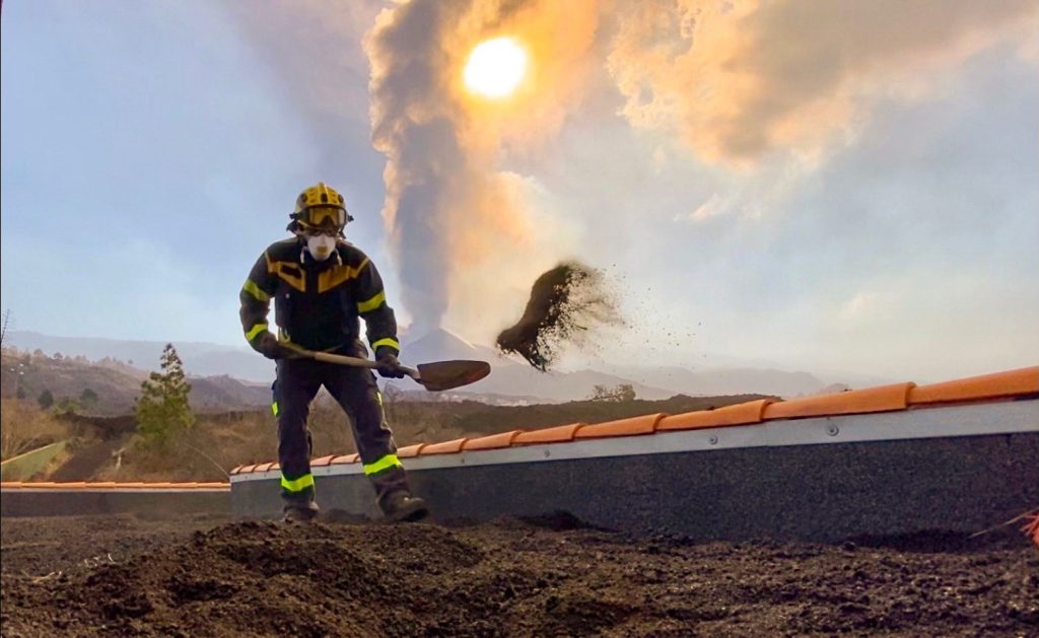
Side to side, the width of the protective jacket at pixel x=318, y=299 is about 1.8 ft.
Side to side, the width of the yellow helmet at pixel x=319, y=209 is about 0.8 ft.
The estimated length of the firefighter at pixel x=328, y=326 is 5.7 ft.
